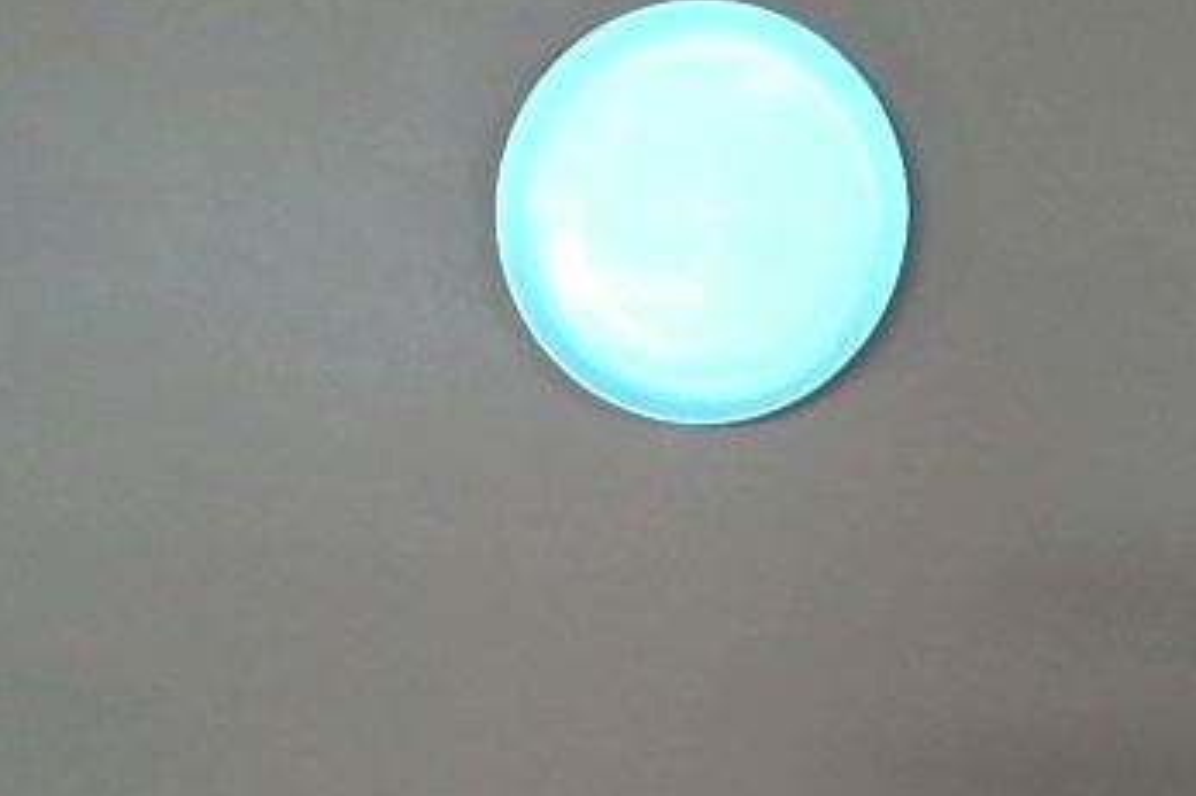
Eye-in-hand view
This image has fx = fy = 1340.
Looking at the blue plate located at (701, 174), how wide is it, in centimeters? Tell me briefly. Somewhere near 18.5 centimeters.
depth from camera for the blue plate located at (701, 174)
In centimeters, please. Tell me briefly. Approximately 60.5 centimeters.
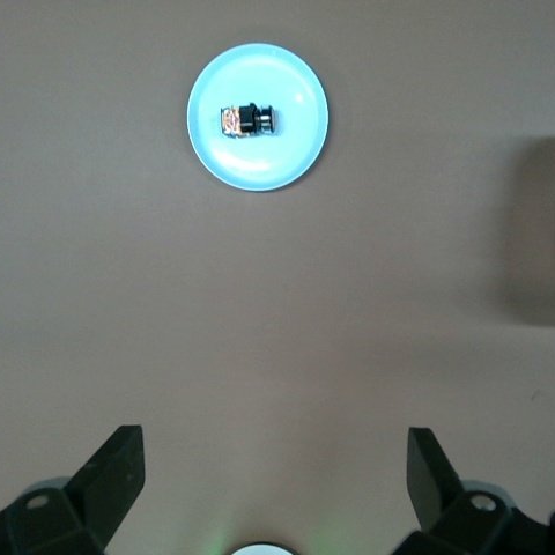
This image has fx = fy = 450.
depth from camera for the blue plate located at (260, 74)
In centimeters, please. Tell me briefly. Approximately 58.6 centimeters.
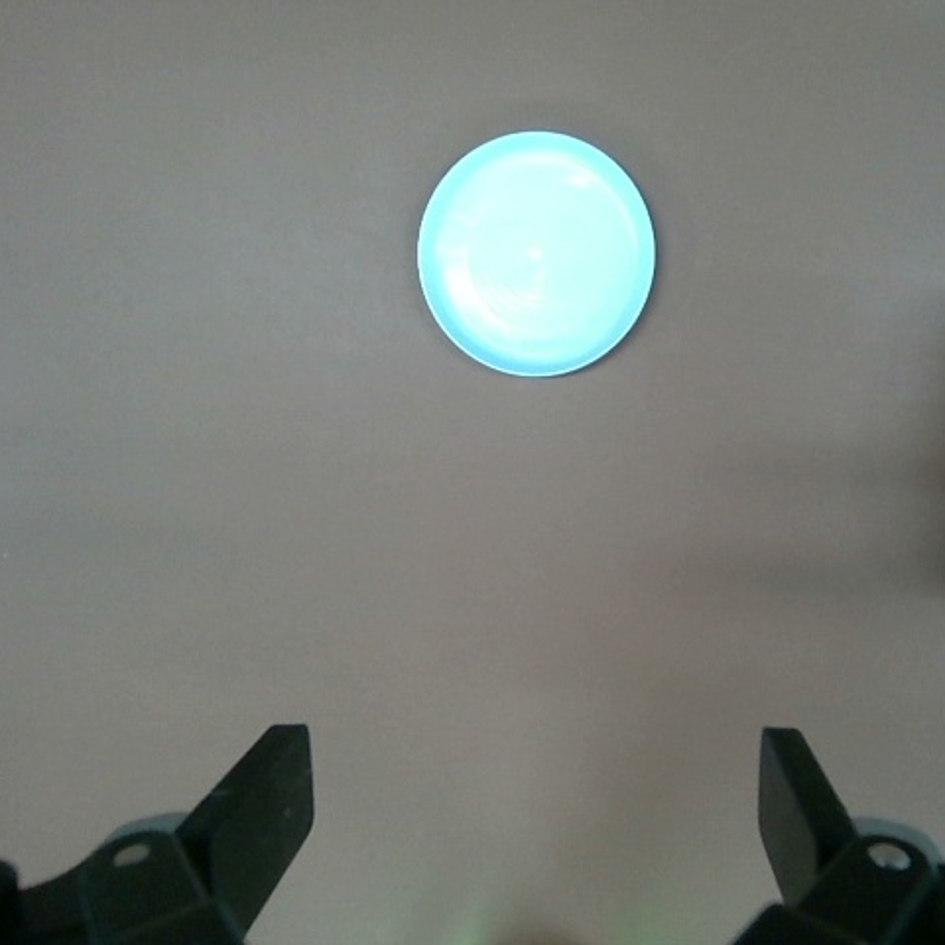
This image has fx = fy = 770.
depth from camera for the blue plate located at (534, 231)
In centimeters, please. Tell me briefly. Approximately 60.0 centimeters.
